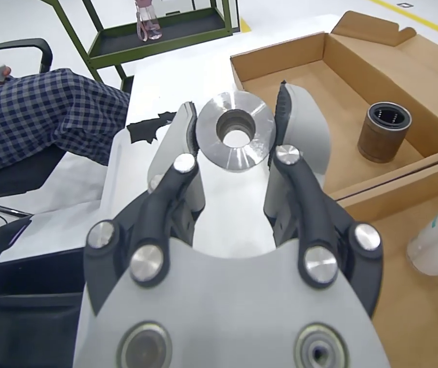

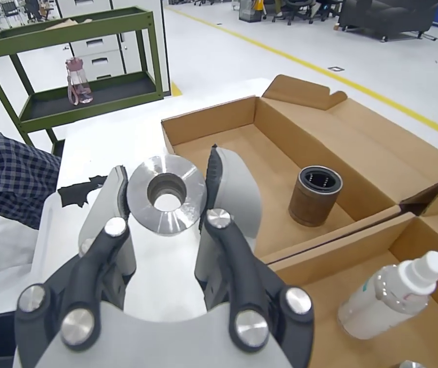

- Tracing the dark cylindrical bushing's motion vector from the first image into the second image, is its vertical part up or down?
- down
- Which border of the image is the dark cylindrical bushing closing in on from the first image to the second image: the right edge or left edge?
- left edge
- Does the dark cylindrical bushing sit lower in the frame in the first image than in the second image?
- no
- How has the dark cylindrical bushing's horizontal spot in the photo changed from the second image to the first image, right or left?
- right
